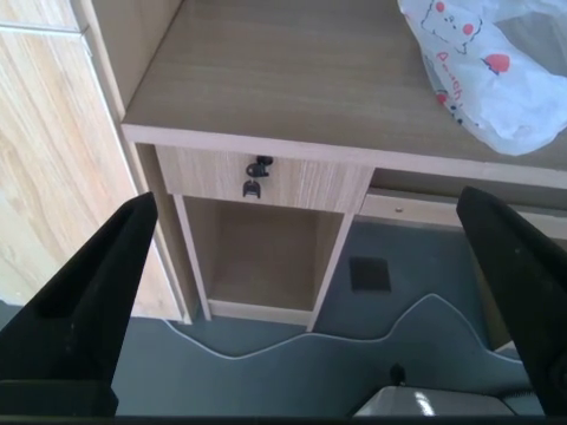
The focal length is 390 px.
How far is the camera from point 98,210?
57.9cm

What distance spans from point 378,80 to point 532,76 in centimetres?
18.2

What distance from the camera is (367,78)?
1.780ft

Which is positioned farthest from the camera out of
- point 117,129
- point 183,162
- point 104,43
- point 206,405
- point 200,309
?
point 200,309

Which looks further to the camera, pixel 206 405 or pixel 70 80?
pixel 206 405

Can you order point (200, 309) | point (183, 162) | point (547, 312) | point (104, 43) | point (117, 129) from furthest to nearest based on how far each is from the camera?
point (200, 309) > point (183, 162) > point (117, 129) > point (104, 43) > point (547, 312)

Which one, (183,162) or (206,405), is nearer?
(183,162)

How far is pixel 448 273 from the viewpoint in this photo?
1.133 meters

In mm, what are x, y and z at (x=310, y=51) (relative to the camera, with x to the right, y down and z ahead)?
(37, -233, 572)

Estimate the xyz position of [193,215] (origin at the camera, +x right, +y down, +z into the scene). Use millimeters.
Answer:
(-158, 6, 667)

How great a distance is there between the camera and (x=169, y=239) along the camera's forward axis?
674 mm

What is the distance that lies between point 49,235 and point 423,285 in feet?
3.031

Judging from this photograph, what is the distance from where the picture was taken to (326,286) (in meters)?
0.791

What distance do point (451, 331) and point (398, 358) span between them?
170mm

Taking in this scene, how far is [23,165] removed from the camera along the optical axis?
50.7 cm

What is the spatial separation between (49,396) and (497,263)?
0.358 ft

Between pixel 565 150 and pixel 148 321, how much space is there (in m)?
0.916

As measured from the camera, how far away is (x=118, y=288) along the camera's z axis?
0.097 m

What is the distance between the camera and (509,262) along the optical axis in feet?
0.339

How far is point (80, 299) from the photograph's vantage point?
0.085 m

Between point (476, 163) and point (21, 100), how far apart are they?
520 millimetres

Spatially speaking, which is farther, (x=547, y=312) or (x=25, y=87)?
(x=25, y=87)

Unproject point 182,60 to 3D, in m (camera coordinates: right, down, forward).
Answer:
(-0.139, -0.206, 0.529)
